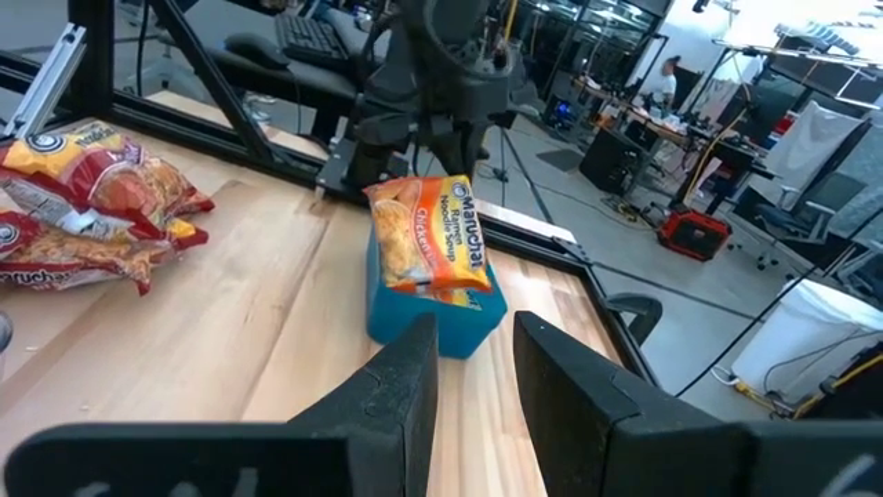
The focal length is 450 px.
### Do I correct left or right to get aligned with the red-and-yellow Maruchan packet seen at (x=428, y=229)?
left

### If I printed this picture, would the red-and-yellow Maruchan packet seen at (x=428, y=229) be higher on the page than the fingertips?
yes

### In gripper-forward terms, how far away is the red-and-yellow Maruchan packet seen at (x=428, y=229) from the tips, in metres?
0.31 metres

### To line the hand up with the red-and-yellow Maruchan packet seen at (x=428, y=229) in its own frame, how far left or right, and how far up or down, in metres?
left: 0.02 metres, down: 0.07 metres

